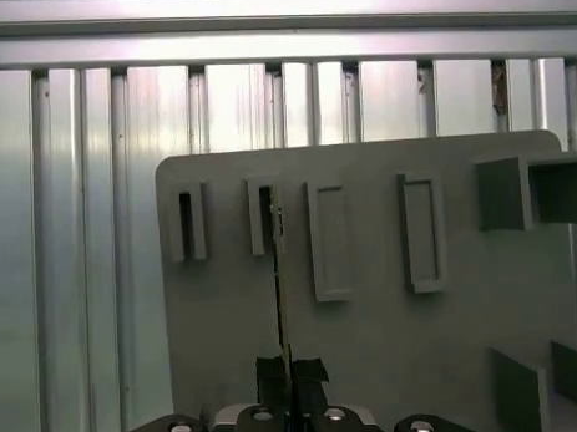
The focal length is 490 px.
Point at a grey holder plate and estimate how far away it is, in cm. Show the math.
Position in the image: (406, 296)
Opposite edges: (167, 315), (574, 286)
Size in pixels = √((574 - 167)² + (315 - 286)²) = 408 px
Actual size ≈ 20.5 cm
Depth = focal length × actual size / size in pixels = 490 × 20.5 / 408 = 24.6 cm
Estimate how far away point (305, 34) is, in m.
0.256
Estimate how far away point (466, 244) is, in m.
0.245
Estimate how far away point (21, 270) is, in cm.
24.6
